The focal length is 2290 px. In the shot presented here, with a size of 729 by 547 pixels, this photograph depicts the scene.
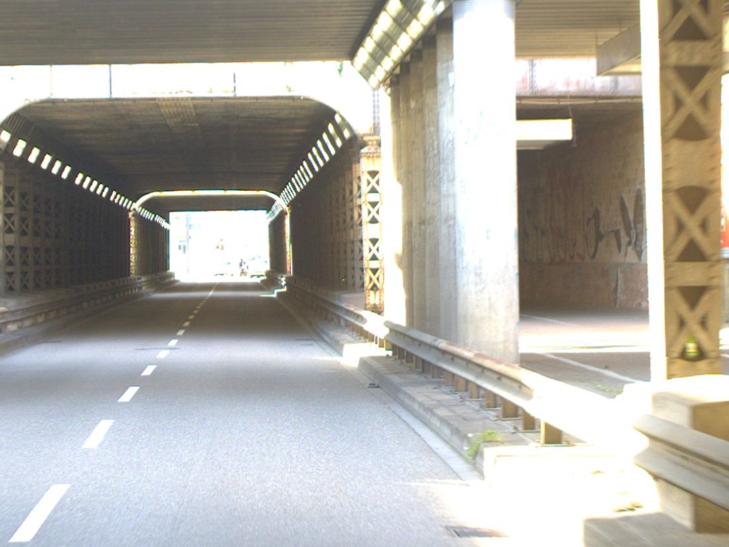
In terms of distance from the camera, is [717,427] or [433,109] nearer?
[717,427]

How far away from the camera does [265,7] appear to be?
28.6 meters

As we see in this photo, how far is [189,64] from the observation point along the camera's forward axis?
121 feet

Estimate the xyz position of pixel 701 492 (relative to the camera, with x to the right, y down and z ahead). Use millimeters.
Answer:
(1607, 1038, 10978)

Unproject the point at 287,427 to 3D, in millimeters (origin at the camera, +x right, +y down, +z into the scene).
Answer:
(-721, 1430, 21392)

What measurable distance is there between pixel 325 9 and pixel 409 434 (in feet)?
30.9

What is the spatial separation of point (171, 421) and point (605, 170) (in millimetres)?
36990

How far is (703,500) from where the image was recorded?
35.8ft

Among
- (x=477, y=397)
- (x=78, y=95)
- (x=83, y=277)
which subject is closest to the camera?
(x=477, y=397)

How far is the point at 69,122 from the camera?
171ft

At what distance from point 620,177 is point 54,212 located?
13713 mm

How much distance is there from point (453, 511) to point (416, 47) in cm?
1559

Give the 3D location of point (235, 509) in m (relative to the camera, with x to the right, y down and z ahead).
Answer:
(-0.82, 1.49, 14.52)

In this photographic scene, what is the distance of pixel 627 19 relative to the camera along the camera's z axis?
100.0 ft

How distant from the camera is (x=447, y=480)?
16709mm

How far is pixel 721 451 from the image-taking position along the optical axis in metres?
10.7

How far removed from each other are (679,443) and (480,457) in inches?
250

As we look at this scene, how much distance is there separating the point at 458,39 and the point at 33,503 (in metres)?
14.5

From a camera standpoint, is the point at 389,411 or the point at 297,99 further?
the point at 297,99

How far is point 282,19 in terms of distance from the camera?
3018cm

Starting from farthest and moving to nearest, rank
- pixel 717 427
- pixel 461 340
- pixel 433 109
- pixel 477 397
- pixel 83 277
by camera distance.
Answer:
1. pixel 83 277
2. pixel 433 109
3. pixel 461 340
4. pixel 477 397
5. pixel 717 427

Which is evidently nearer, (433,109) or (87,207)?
(433,109)

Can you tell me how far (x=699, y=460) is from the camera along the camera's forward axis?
35.7 feet
